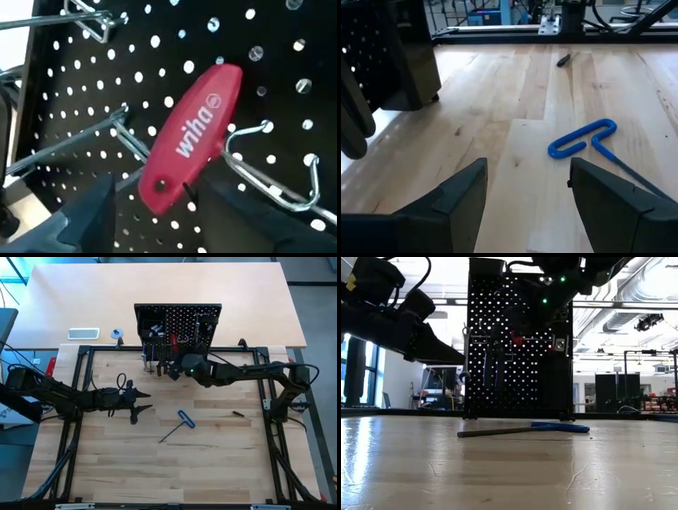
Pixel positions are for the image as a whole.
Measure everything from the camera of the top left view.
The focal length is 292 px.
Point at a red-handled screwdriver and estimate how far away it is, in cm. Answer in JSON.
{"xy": [192, 138], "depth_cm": 12.5}
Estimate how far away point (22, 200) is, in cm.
32.1
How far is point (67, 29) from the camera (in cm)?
21.2
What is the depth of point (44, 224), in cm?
6.7
